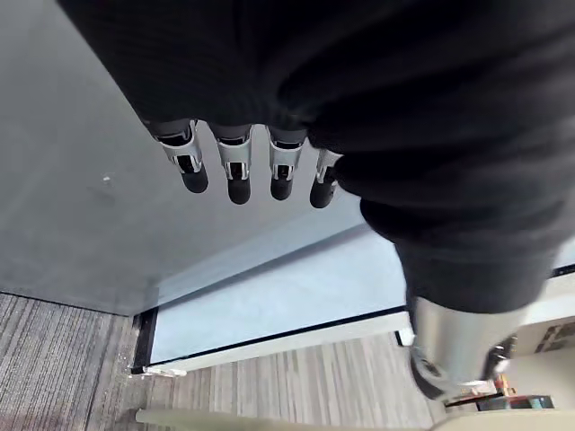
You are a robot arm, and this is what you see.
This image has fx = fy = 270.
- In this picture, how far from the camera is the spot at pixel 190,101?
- Approximately 76 millimetres
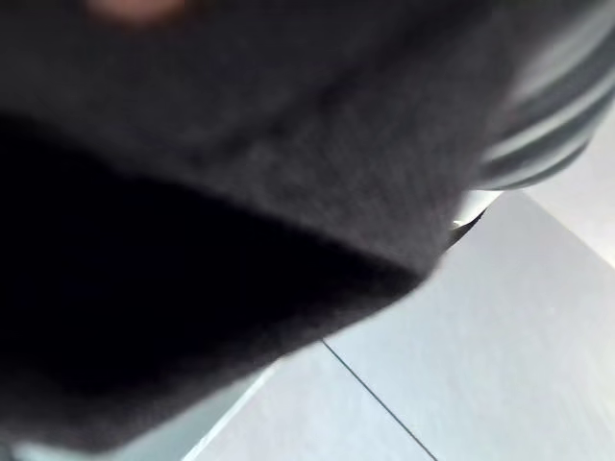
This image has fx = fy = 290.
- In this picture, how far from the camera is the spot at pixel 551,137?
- Approximately 77 millimetres
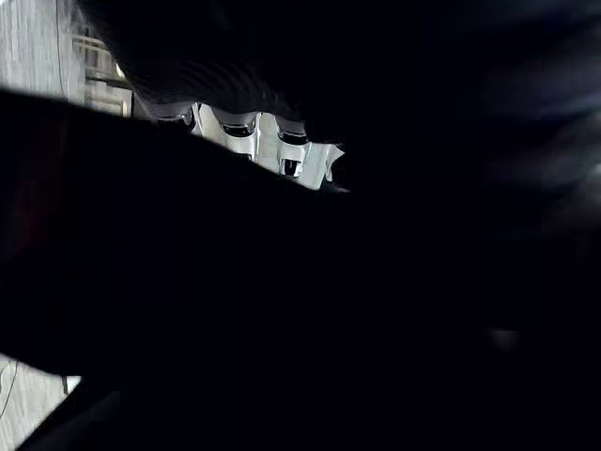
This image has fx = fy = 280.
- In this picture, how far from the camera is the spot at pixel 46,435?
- Approximately 51 millimetres
